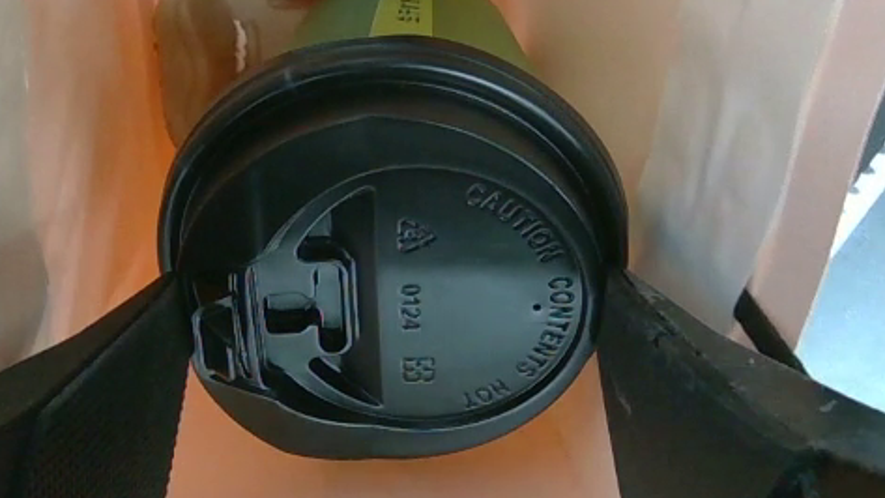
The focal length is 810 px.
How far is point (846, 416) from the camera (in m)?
0.083
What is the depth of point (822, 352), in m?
0.401
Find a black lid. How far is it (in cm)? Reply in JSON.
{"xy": [391, 246], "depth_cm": 13.8}
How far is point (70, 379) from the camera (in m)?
0.093
